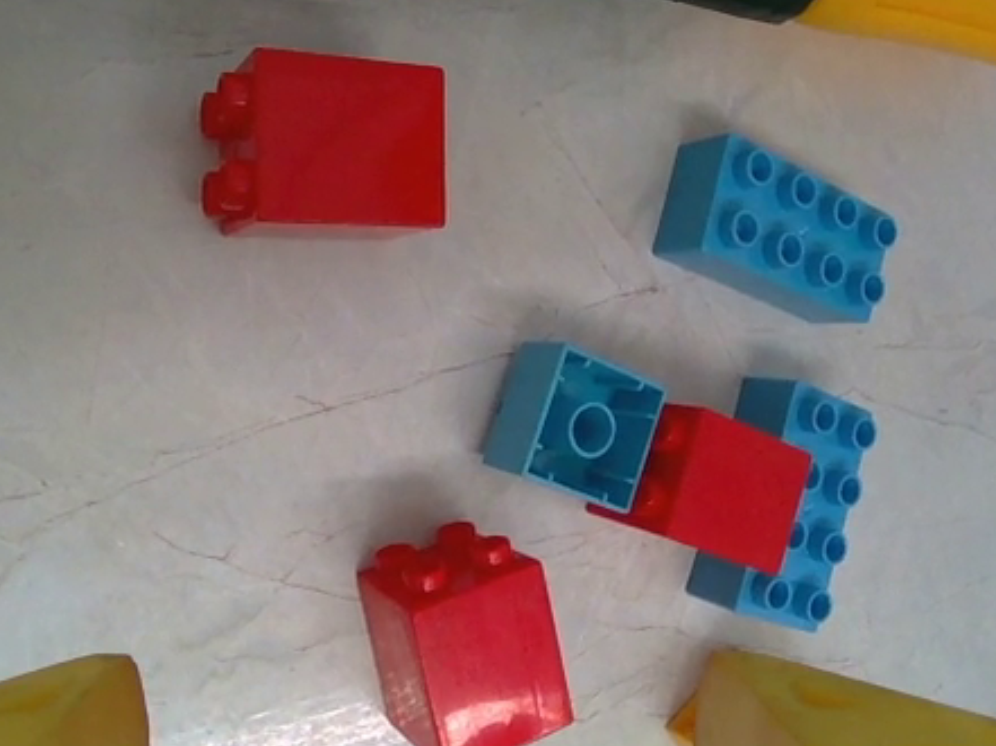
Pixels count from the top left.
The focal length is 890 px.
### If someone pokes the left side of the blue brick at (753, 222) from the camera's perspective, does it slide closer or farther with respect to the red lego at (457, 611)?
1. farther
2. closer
1. farther

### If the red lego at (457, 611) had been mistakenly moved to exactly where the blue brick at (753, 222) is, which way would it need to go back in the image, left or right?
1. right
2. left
2. left

